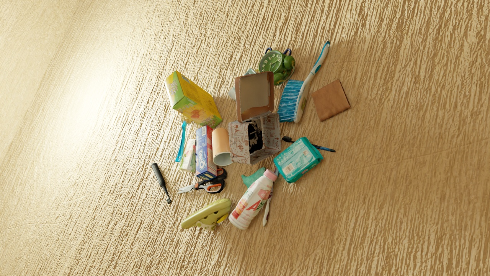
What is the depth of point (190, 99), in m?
1.278
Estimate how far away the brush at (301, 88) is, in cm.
116.2
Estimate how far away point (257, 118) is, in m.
1.027
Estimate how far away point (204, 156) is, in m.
1.242
